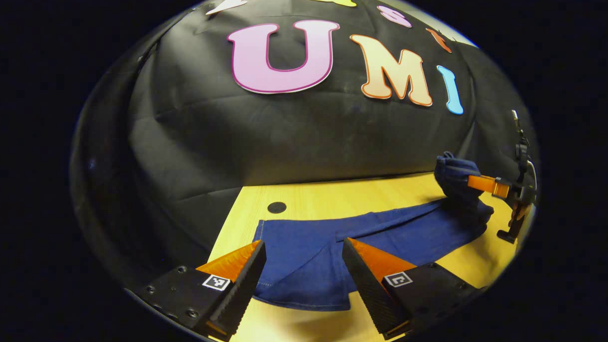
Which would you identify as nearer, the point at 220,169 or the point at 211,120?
the point at 211,120

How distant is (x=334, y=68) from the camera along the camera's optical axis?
347 mm

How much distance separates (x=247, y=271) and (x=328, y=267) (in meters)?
0.215

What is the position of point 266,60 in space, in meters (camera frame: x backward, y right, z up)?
(-0.318, -0.097, 0.334)

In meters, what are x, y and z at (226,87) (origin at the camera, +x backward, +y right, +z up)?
(-0.346, -0.211, 0.264)

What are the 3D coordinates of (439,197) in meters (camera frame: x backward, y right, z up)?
(-0.421, 0.502, -0.103)

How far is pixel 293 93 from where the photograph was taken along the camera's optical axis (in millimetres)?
378

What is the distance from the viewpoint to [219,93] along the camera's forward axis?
351mm

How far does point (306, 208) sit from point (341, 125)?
0.947ft

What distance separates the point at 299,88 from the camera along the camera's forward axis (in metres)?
0.370

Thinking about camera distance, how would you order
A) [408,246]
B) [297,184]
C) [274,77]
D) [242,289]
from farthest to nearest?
[297,184] > [274,77] > [408,246] > [242,289]

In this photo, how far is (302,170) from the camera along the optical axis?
1.679 feet

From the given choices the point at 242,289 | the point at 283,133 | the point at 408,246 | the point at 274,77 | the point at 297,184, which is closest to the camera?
the point at 242,289

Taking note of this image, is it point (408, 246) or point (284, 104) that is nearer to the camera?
point (408, 246)

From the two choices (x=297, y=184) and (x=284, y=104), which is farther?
(x=297, y=184)

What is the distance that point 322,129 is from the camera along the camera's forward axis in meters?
0.442

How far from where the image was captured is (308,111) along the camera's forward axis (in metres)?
0.409

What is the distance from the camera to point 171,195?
46.7cm

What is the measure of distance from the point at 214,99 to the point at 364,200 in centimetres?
55.1

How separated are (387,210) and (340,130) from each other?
0.969ft

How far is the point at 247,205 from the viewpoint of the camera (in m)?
0.443

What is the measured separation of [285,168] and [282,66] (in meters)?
0.349

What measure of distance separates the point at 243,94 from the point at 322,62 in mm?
236
